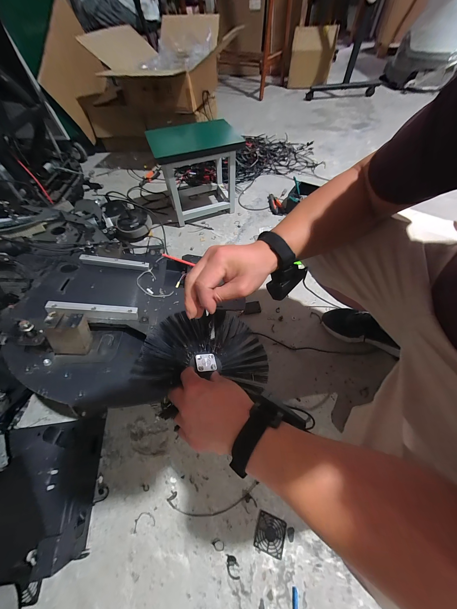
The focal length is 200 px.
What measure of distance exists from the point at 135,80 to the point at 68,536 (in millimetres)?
1632

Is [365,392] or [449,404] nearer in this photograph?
[449,404]

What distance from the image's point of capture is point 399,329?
1.056 ft

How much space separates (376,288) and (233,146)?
29.05 inches

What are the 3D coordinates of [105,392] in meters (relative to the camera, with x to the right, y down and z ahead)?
(-0.240, 0.173, 0.400)

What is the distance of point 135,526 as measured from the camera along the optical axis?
18.34 inches

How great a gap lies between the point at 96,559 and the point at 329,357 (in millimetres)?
738

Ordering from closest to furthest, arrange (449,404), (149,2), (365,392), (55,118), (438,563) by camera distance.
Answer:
(438,563) → (449,404) → (365,392) → (55,118) → (149,2)

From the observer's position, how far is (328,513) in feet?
0.57

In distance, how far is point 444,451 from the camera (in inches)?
8.91

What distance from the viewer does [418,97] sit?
1.65 meters

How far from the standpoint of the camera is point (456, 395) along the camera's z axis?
252mm

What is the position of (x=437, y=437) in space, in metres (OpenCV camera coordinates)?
(0.241, 0.154, 0.237)

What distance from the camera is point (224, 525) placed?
1.513ft

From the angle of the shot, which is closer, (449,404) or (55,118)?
(449,404)

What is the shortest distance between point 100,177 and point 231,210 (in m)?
0.87

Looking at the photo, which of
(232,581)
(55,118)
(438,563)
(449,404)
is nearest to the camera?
(438,563)

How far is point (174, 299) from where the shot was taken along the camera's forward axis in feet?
1.90

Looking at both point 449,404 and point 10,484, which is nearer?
point 449,404

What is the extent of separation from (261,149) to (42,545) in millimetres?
1717

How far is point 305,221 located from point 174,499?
2.164 feet

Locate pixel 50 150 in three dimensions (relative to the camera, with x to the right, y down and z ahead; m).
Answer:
(-0.938, -0.816, 1.083)

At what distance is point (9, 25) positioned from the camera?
87.4 cm
